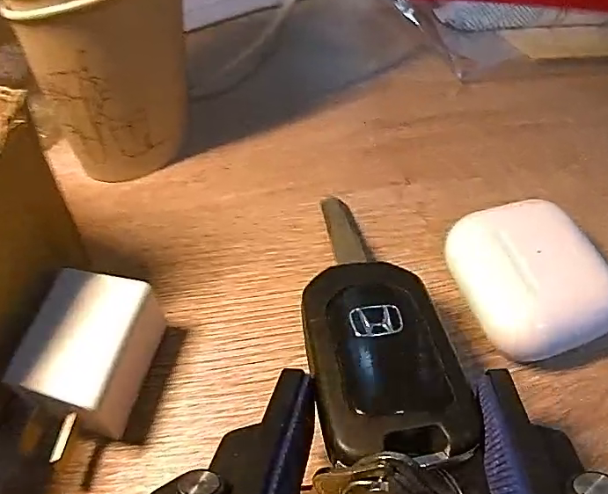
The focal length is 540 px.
Operator: Estimate the camera's range to the car key located at (388, 359). Use cm. Roughly is fine.
Robot: around 12 centimetres
Operator: For this image, determine the depth of the spot at (111, 280). Use cm. Roughly is fine.
Robot: around 15 centimetres
Operator: Find the depth of the spot at (419, 319). Use cm. Roughly is fine.
Robot: around 12 centimetres
